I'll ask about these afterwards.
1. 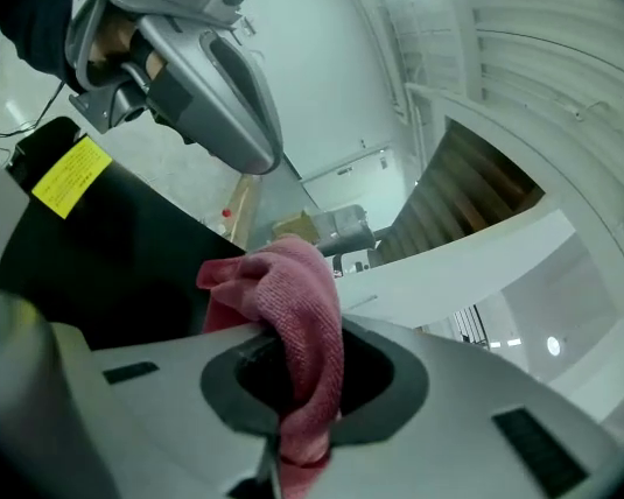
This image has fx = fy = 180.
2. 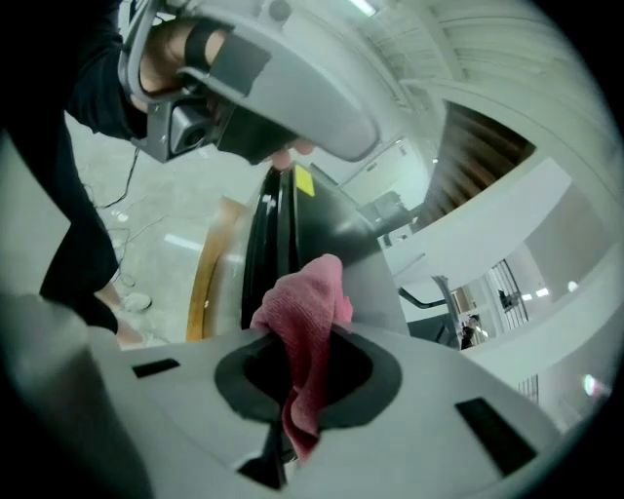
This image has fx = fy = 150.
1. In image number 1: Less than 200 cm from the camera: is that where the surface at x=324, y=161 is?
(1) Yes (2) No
(2)
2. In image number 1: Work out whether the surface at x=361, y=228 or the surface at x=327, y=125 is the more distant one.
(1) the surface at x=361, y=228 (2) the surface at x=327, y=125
(2)
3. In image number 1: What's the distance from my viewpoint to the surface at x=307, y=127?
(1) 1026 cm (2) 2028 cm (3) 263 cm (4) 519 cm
(3)
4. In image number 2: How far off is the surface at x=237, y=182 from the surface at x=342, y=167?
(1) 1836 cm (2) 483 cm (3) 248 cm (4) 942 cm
(3)
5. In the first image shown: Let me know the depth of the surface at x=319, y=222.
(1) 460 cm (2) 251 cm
(2)
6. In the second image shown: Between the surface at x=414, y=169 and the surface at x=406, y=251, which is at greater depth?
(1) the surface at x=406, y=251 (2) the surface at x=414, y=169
(2)
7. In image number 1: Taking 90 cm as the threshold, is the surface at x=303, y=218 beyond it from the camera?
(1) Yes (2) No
(1)
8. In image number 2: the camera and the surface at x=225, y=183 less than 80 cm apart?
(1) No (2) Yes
(1)
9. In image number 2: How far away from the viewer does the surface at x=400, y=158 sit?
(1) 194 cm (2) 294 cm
(2)
